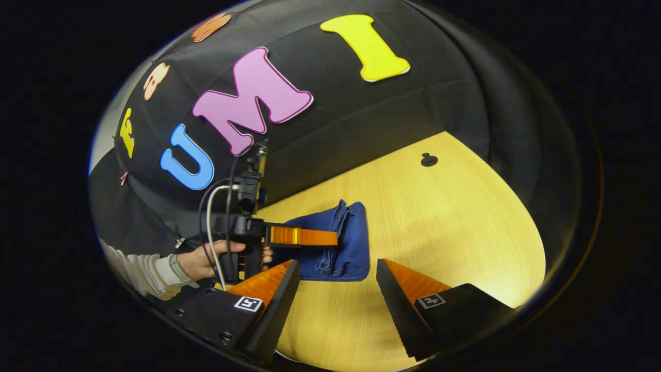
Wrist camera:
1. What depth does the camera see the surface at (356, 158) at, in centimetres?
58.2 centimetres
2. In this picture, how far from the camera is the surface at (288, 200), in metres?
0.719 metres
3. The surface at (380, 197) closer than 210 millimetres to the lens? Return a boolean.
False
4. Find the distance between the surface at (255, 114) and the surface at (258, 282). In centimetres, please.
51.9 centimetres
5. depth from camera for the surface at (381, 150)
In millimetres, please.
553 millimetres
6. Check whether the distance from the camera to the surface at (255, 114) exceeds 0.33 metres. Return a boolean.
True
